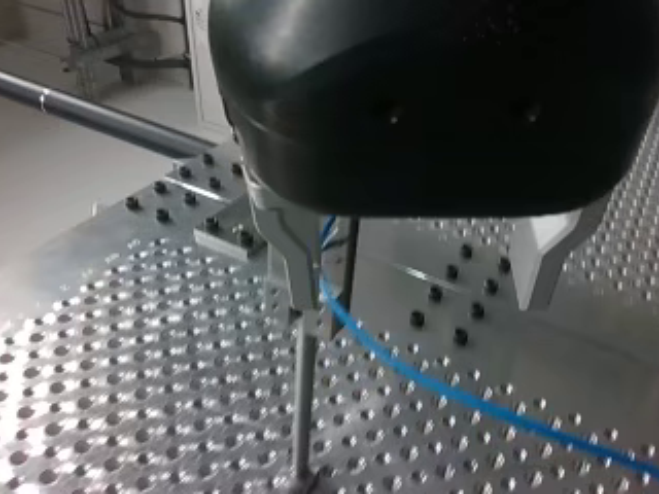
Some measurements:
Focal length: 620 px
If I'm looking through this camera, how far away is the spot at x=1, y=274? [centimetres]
42.1 cm
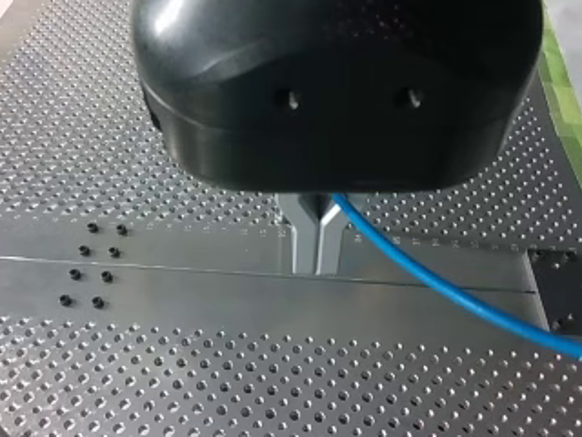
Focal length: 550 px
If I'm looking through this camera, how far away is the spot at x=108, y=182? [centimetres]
61.8 cm
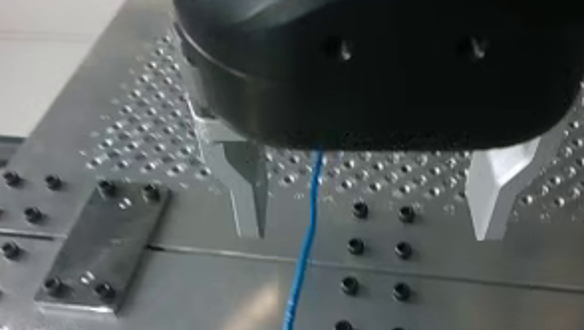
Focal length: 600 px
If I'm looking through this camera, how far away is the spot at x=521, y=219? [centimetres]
37.9 cm
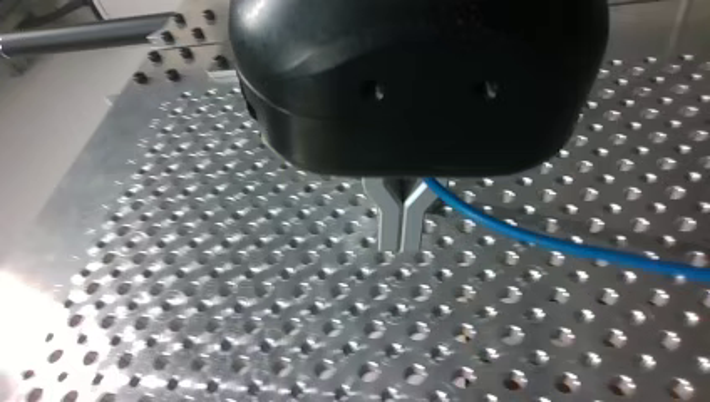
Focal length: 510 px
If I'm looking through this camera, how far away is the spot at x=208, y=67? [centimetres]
40.9 cm
